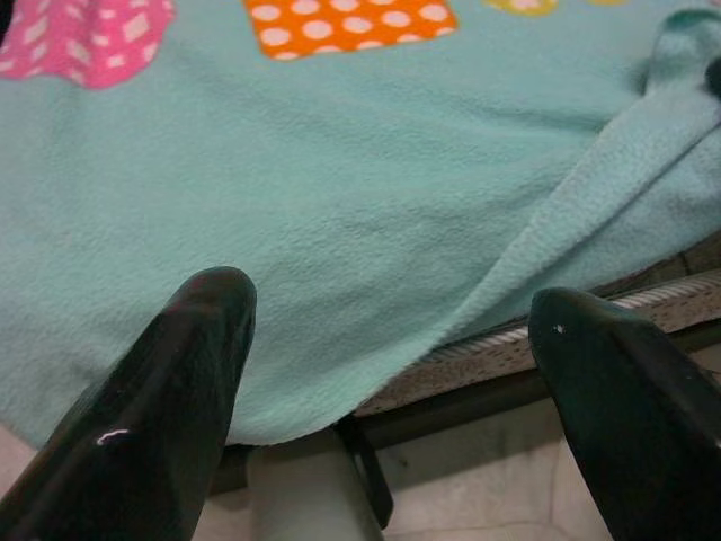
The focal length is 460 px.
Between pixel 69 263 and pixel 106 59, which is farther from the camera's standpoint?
pixel 106 59

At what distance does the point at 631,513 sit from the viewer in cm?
6.7

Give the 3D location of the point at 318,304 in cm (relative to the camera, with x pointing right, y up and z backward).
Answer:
(-2.1, -1.6, -20.4)

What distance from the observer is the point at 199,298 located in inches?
3.23

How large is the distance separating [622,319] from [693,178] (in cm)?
20.5

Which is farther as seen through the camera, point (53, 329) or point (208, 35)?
point (208, 35)

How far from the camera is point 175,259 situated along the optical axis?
19.7 cm

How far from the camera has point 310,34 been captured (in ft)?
0.944

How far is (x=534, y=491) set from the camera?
1.884ft

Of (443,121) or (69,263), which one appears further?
(443,121)

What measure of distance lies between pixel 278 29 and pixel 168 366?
0.280 meters

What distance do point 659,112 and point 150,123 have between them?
274 millimetres

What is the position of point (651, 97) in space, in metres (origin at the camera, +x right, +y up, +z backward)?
(0.163, 0.098, -0.261)

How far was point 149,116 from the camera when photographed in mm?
239

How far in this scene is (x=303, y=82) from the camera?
263mm

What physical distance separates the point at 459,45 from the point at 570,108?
0.272 feet

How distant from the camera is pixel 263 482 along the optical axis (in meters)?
0.262

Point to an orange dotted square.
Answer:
(348, 12)
